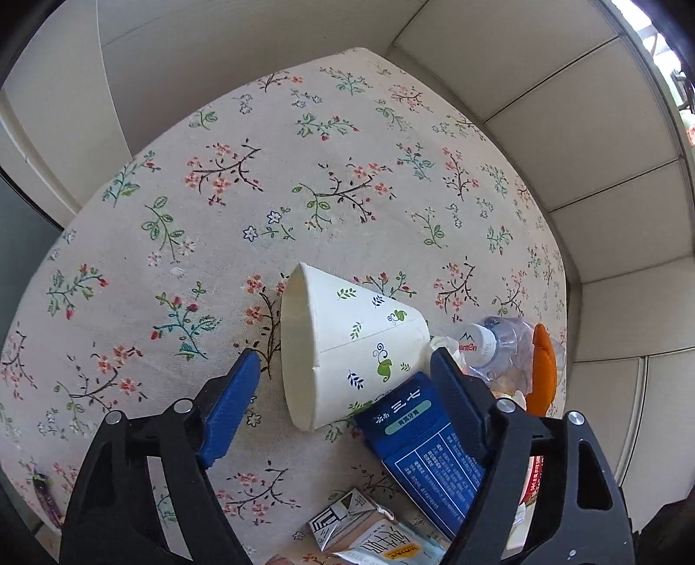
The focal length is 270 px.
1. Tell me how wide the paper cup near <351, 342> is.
7.1 cm
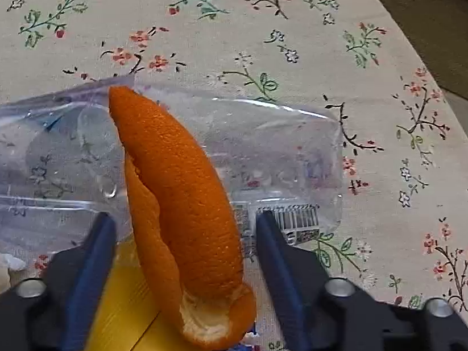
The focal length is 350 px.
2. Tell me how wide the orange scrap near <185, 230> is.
3.1 cm
